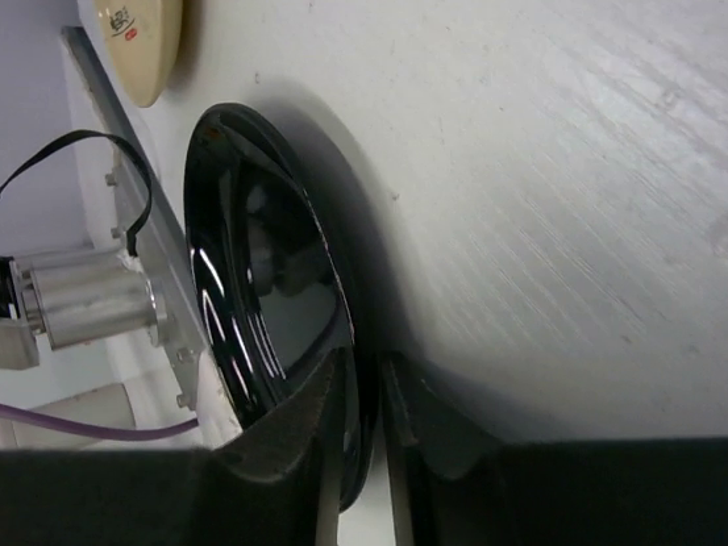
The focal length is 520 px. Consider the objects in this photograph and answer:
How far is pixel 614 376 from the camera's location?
9.0cm

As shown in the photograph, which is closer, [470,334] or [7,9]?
[470,334]

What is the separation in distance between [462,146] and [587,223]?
3.2 cm

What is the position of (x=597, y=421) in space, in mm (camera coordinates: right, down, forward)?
(43, 28, 95)

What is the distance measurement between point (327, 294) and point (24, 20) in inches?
20.22

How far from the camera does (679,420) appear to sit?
81mm

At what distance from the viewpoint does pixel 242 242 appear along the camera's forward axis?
0.693ft

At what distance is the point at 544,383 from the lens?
103mm

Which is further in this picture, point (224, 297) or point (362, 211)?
point (224, 297)

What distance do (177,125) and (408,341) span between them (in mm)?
196

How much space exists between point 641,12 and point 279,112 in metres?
0.120

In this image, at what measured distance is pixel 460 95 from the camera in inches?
4.12

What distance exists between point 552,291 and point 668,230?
0.97 inches

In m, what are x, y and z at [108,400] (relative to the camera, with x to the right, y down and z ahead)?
(-0.368, 0.184, 0.745)

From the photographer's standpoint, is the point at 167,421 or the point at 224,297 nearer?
the point at 224,297

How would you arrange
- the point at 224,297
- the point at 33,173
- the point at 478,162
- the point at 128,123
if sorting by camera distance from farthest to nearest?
the point at 33,173 > the point at 128,123 > the point at 224,297 > the point at 478,162

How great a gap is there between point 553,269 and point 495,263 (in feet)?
0.047

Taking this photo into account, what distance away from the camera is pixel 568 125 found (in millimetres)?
86

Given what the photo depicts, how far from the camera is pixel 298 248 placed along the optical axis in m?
0.173

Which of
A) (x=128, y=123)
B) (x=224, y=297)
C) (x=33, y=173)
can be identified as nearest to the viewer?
(x=224, y=297)

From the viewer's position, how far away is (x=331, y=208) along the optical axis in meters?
0.157

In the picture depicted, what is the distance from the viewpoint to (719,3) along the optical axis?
6.5cm

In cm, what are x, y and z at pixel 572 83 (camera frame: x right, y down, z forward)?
(3.4, -3.1, 8.4)
